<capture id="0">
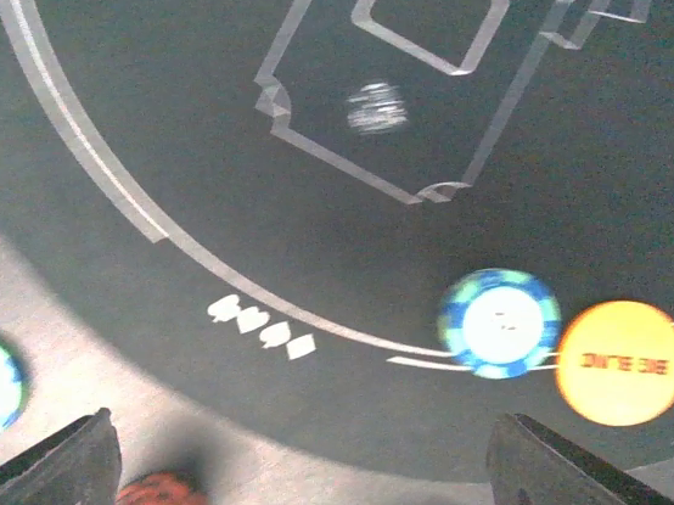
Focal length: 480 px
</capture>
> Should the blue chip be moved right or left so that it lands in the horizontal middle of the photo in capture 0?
left
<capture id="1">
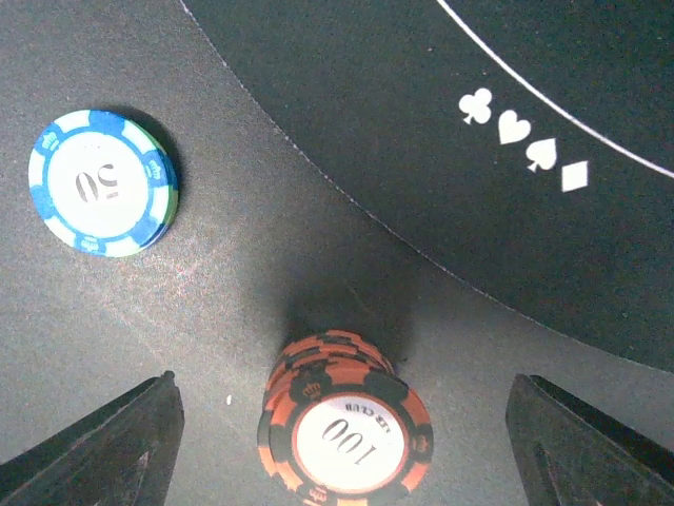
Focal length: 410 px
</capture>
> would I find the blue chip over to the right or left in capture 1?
left
